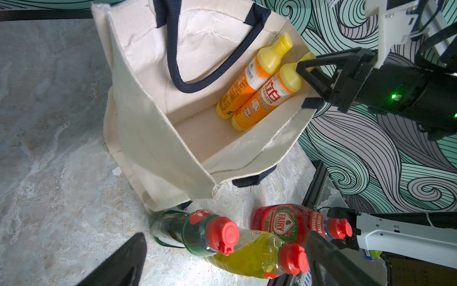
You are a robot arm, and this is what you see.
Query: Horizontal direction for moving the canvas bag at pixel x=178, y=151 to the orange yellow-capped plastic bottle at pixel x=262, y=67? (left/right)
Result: right
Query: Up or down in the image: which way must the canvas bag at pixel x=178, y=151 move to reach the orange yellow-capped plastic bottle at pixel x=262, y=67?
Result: up
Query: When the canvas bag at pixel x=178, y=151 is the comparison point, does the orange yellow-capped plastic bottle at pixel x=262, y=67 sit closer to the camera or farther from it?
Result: farther
